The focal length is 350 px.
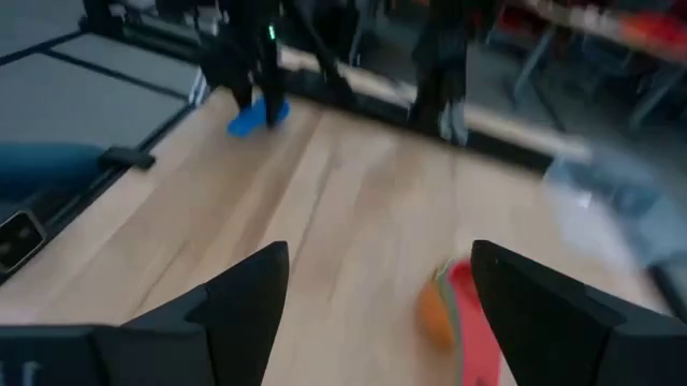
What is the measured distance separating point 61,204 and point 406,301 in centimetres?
36.5

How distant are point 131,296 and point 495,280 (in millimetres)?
322

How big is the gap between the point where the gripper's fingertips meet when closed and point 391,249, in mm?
314

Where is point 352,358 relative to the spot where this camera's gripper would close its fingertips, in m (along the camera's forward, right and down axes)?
(0.205, -0.003, 0.129)

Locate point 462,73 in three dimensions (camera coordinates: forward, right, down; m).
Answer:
(0.559, 0.188, -0.196)

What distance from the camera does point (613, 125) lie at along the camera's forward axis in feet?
9.547

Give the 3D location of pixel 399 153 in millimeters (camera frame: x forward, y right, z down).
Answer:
(564, 89, -67)

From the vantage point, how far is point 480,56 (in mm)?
3242

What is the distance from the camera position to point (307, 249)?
1.275ft

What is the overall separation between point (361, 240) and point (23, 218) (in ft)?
1.045

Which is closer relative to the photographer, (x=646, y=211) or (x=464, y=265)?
(x=464, y=265)

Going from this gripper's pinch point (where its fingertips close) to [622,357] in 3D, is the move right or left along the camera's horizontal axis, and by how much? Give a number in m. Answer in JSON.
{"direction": "right", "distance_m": 0.034}

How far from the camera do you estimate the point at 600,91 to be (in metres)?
2.994

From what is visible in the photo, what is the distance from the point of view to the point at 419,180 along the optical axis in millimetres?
524

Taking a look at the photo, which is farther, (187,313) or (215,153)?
(215,153)

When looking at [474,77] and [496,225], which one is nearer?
[496,225]

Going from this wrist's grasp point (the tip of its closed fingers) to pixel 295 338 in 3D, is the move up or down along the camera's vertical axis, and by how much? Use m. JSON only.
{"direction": "down", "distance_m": 0.111}

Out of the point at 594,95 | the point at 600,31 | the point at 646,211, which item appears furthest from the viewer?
the point at 594,95

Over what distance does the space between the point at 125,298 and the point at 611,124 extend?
3.643 metres

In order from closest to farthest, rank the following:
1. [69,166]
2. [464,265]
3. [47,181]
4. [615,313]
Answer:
1. [615,313]
2. [464,265]
3. [47,181]
4. [69,166]

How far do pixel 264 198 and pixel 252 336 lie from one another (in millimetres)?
361

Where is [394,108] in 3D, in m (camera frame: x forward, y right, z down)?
(0.631, 0.090, -0.156)

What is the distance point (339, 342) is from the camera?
32.2cm

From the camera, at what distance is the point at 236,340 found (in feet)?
0.228

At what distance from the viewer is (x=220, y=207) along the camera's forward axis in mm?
404

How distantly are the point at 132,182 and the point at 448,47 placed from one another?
47.2 cm

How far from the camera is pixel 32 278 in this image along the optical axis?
0.988 ft
